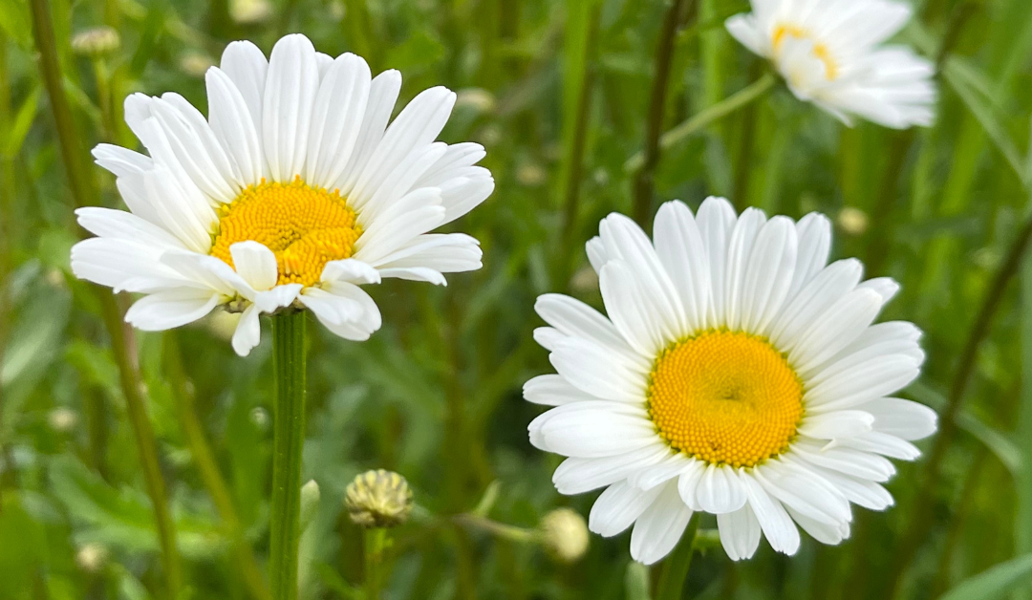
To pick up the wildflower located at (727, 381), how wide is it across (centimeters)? Measured across, the wildflower located at (727, 381) comes to 4.8 cm.
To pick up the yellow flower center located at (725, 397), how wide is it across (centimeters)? Measured across, the yellow flower center located at (725, 397) comes to 1.9 cm.
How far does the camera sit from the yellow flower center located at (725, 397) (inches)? The distance from the camera to the yellow flower center located at (725, 397) is 6.9 in.
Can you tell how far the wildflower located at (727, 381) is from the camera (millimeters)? The distance from the camera to the wildflower located at (727, 381) is 177 mm.
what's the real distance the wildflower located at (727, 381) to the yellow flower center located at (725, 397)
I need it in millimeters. The estimated distance from the yellow flower center located at (725, 397) to the wildflower located at (727, 381) is 3 mm.
